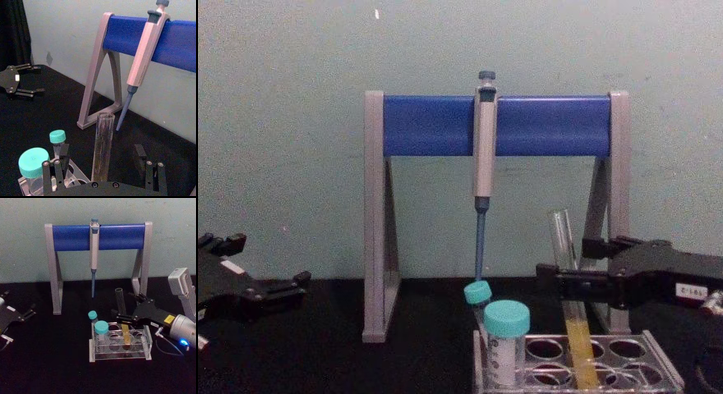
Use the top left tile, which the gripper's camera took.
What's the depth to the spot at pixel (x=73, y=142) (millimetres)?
Maybe 376 millimetres.

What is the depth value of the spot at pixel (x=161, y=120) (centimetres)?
Approximately 44.0 centimetres.

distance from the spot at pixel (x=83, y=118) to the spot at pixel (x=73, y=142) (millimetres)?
It's about 65 millimetres.

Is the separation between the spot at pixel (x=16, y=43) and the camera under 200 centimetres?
Yes

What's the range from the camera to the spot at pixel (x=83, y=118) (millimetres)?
I'd say 409 millimetres.

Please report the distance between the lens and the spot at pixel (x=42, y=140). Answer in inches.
The spot at pixel (x=42, y=140) sits about 14.8 inches away.

